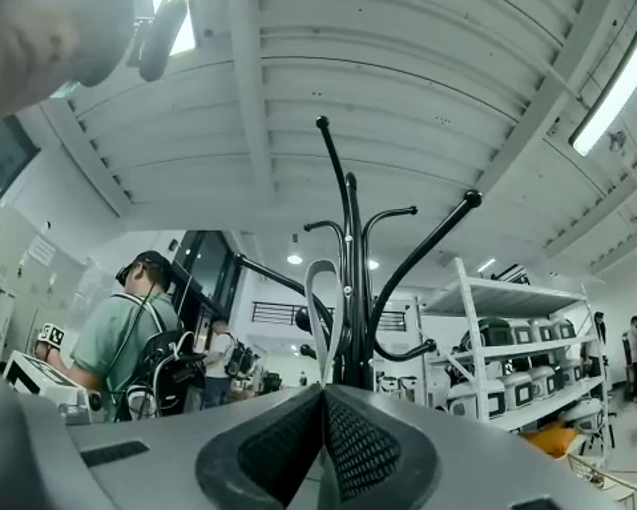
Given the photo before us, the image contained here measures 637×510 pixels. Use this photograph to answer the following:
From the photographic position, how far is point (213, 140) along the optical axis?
1.51m

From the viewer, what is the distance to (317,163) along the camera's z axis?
5.533 ft

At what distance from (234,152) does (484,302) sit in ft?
7.63

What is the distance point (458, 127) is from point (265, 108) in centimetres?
141.9

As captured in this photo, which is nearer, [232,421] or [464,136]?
[232,421]

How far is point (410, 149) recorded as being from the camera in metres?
1.49

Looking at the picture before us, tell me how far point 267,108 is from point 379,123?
80.6 cm

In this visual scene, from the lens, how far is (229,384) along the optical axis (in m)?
2.00

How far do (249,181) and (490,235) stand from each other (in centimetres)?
277.8

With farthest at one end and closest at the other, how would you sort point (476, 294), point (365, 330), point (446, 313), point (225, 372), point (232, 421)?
point (225, 372) > point (446, 313) > point (476, 294) > point (365, 330) > point (232, 421)

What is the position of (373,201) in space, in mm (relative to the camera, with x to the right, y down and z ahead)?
(541, -541, 1983)

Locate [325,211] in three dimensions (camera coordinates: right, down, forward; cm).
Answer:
(6.8, -45.7, 209.5)

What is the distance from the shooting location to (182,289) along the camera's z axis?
11.710 ft

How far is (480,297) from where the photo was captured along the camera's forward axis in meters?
1.14

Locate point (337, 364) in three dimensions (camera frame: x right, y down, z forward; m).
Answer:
(0.024, 0.141, 0.237)

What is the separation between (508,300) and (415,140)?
1.42 m

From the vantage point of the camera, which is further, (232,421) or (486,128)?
(486,128)

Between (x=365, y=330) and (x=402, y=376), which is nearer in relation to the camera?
(x=365, y=330)

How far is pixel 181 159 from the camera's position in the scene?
163.5 centimetres

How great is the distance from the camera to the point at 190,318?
12.686 feet

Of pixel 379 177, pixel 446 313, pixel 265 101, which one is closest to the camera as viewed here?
pixel 265 101

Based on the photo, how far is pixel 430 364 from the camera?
1.27 meters

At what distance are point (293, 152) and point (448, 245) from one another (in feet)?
6.46
